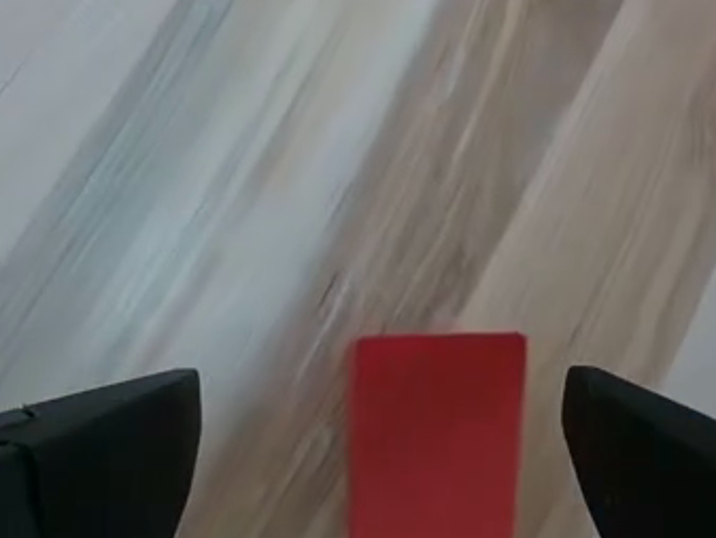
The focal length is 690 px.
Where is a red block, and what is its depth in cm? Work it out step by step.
Position in the image: (434, 409)
Opposite edges: (349, 495), (513, 495)
Size in pixels = 513 - 349 = 164 px
Actual size: about 3.3 cm
Depth = focal length * actual size / size in pixels = 690 * 3.3 / 164 = 13.9 cm
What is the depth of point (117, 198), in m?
0.149
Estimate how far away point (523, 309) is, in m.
0.149
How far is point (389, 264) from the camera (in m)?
0.150
